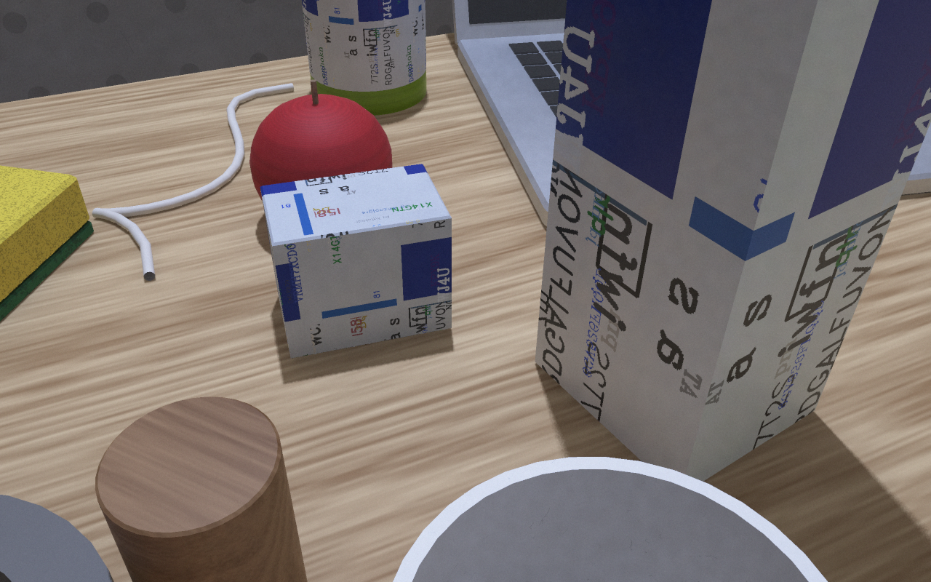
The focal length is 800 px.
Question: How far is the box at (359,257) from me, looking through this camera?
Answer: 28.5 centimetres

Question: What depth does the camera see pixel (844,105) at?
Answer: 18.6 centimetres

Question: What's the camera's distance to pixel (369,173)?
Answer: 30.9 centimetres

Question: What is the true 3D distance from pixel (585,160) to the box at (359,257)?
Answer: 9.1 centimetres

